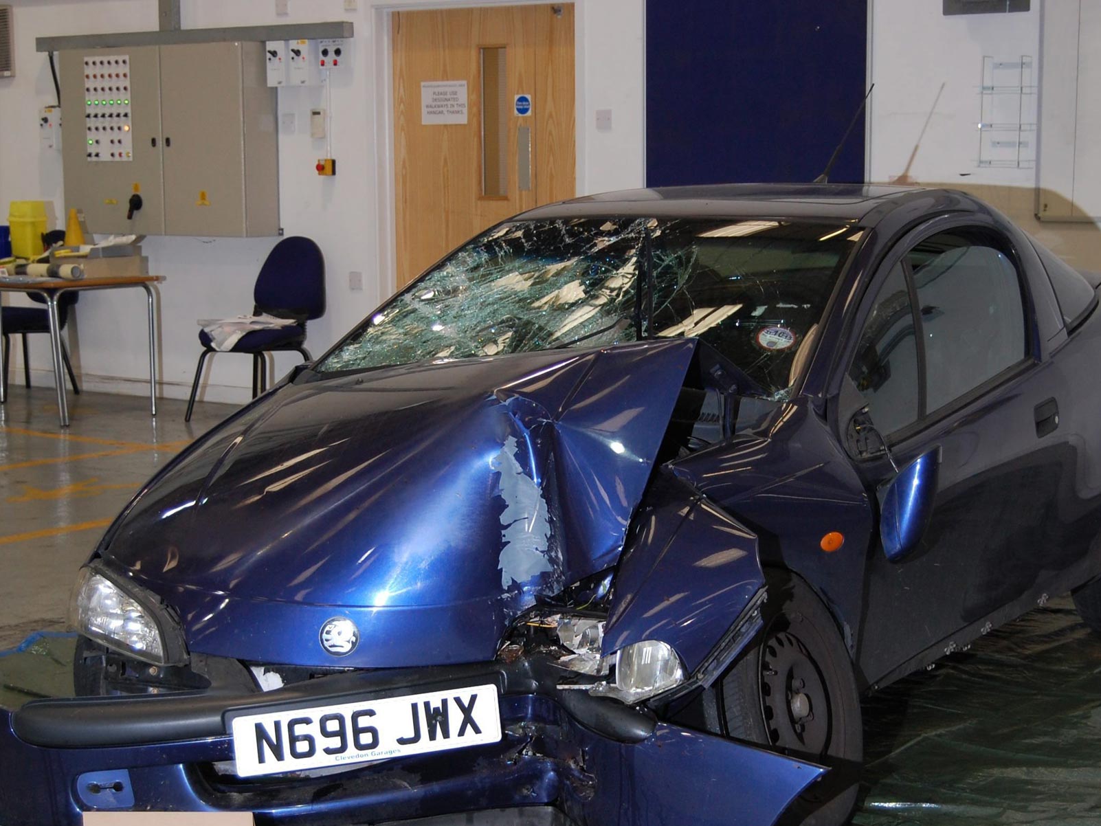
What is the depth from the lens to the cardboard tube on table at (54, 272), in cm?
978.1
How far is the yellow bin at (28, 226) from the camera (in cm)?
1071.1
